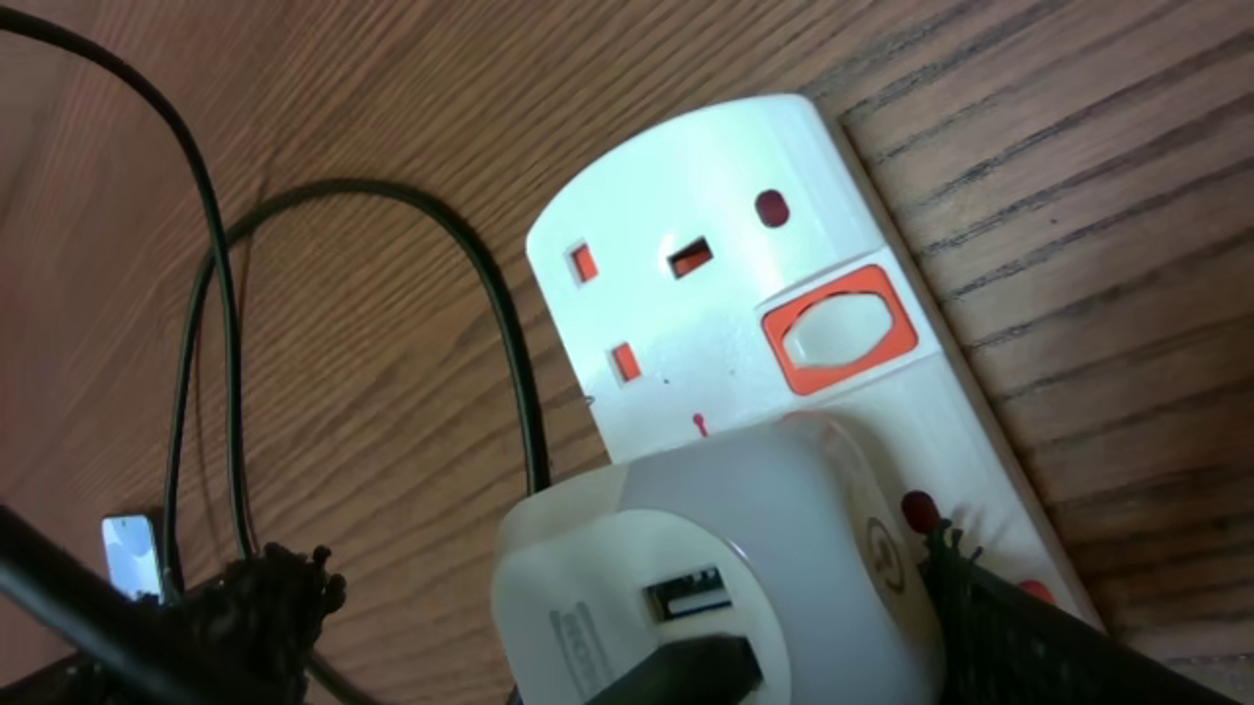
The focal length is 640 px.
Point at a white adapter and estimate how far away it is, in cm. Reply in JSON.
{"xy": [725, 537], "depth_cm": 8.1}
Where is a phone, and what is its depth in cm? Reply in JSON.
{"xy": [128, 531], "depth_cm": 33.2}
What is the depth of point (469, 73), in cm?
18.1
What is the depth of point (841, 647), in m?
0.076
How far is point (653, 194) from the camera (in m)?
0.122
